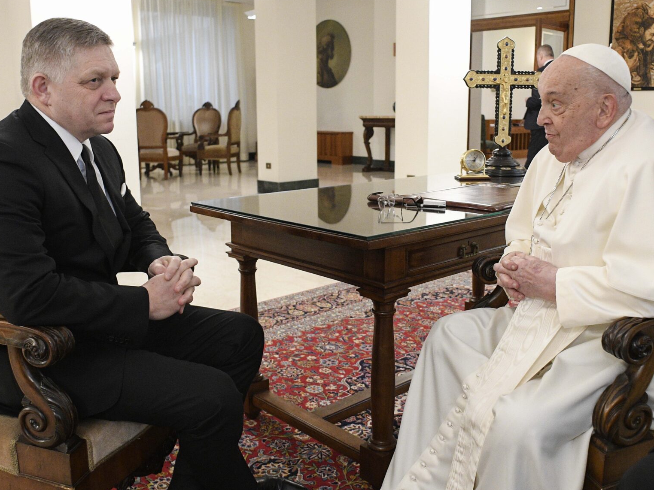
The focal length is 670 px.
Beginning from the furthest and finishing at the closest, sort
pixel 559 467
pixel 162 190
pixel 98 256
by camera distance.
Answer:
pixel 162 190 > pixel 98 256 > pixel 559 467

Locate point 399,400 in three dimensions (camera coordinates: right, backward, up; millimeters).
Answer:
(317, -2928, -679)

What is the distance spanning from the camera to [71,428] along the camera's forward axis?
152 cm

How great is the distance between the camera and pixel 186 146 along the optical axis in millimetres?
12274

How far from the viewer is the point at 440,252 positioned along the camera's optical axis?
2257mm

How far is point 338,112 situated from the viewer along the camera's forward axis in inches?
561

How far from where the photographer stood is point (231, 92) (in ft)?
47.6

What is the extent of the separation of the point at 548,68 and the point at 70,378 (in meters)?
1.47

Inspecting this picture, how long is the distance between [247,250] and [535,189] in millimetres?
1079

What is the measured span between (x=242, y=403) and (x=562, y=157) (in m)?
1.11

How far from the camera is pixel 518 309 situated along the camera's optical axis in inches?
75.2

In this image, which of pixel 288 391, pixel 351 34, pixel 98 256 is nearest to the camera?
pixel 98 256

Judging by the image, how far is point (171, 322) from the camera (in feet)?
6.69

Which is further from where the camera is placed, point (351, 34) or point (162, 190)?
point (351, 34)

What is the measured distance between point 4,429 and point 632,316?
4.94ft

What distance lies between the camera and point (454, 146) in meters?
7.79

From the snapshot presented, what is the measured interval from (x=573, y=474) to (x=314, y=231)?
0.99 metres

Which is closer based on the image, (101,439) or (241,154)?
(101,439)

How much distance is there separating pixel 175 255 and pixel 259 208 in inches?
17.5

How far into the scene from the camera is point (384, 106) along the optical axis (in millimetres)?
13181

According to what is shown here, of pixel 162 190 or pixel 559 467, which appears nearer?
pixel 559 467

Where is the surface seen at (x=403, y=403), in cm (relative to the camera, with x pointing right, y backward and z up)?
(33, -291, -69)

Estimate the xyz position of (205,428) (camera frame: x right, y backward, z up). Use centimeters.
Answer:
(-30, -167, -46)
